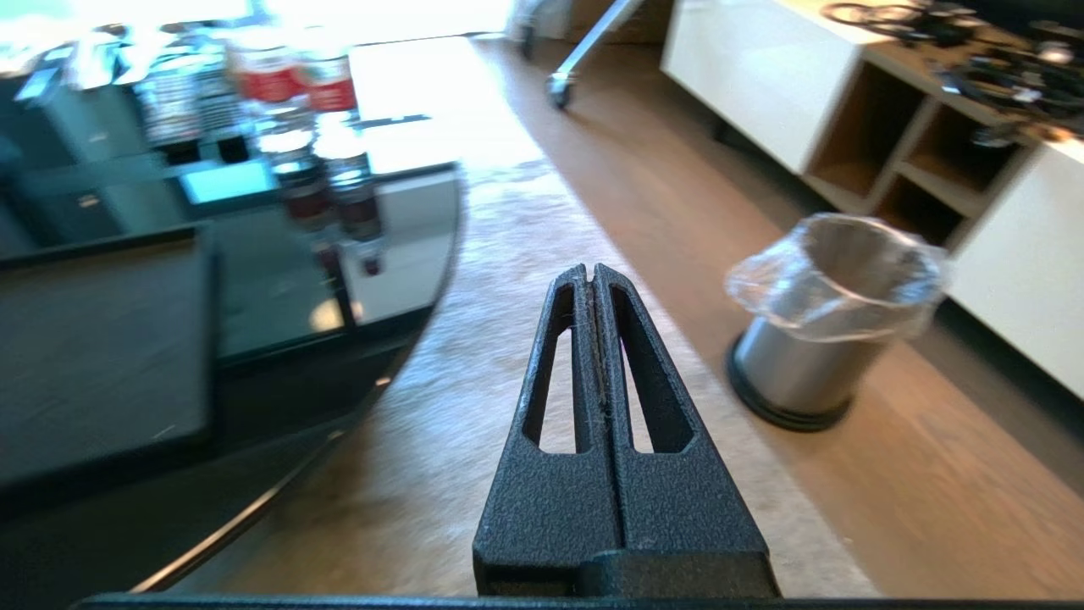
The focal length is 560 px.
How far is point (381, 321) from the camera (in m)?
0.456
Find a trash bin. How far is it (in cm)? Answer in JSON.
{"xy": [848, 302], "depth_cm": 73.5}
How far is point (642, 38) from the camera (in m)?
2.142
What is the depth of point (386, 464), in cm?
87.1
